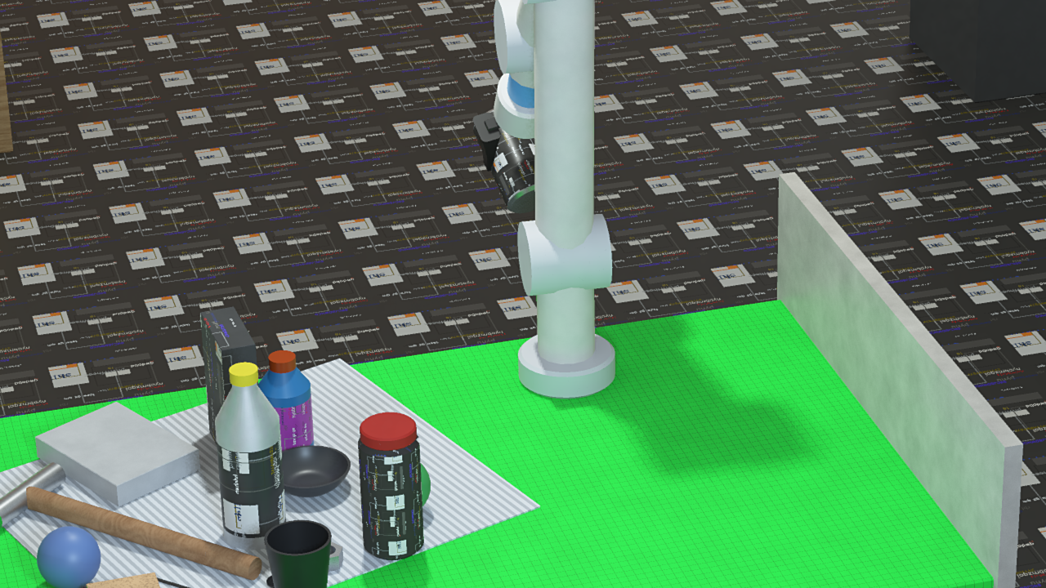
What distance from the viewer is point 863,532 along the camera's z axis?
3423 millimetres

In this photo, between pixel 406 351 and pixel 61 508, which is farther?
pixel 406 351

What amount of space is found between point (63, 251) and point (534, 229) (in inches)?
84.76

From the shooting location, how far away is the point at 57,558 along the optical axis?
3.315m

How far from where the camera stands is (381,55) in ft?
20.897

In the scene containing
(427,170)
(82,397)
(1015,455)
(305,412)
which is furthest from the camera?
(427,170)

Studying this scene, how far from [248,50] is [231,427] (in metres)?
3.130

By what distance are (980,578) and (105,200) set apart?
9.190 feet

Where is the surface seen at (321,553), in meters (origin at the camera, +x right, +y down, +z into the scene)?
(-0.205, 0.265, 3.264)

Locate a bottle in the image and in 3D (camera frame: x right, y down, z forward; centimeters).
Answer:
(249, 461), at (-28.7, 17.7, 336.6)

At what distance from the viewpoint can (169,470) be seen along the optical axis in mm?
3536

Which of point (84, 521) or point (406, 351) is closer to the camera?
point (84, 521)

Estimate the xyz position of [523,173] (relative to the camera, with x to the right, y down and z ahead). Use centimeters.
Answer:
(0.1, -14.7, 390.6)

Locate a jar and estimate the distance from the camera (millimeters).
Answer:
[391, 486], 3342 millimeters

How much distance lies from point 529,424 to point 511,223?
6.748 ft

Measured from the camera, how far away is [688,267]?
5.515 meters

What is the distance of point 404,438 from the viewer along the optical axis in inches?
130.96

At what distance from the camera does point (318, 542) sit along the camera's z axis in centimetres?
331.1

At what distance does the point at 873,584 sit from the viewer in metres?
3.332
